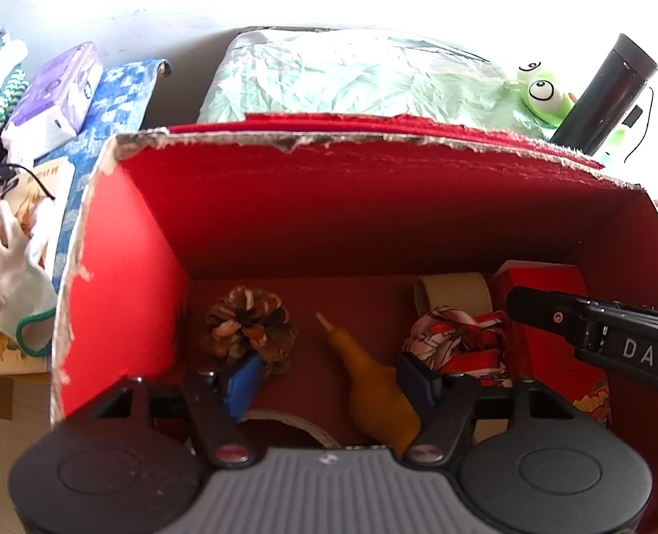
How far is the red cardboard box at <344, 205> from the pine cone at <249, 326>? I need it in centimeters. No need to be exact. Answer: about 8 cm
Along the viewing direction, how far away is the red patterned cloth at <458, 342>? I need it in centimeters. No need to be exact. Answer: about 18 cm
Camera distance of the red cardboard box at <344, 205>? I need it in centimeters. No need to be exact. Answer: about 15 cm
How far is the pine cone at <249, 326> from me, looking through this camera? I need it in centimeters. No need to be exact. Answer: about 17 cm
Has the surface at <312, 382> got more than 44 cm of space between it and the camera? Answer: no
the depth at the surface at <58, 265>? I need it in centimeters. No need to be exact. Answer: about 22 cm
